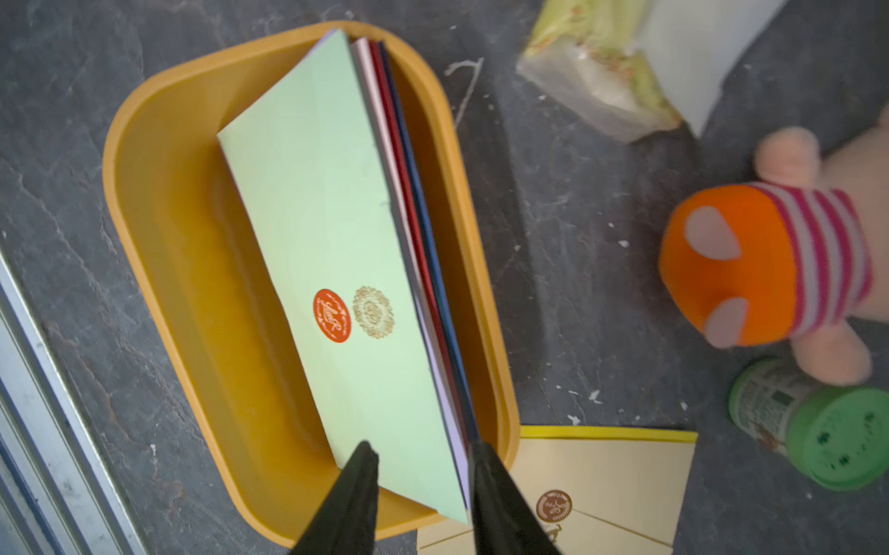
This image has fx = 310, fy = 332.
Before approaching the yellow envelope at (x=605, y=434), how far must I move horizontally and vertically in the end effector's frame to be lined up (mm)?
You'd move 140 mm right and 129 mm down.
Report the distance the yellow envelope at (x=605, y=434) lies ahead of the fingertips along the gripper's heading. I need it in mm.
110 mm from the fingertips.
